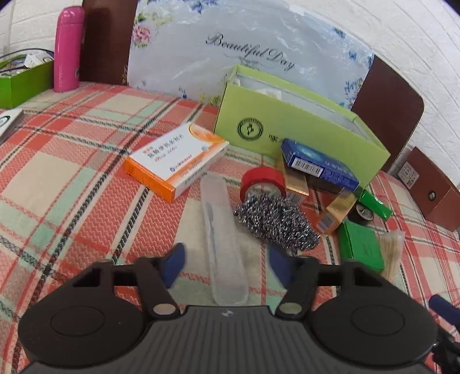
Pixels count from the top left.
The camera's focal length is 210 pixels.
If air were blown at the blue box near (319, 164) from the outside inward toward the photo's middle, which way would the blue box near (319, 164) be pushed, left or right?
left
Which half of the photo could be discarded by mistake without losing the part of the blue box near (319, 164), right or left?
left
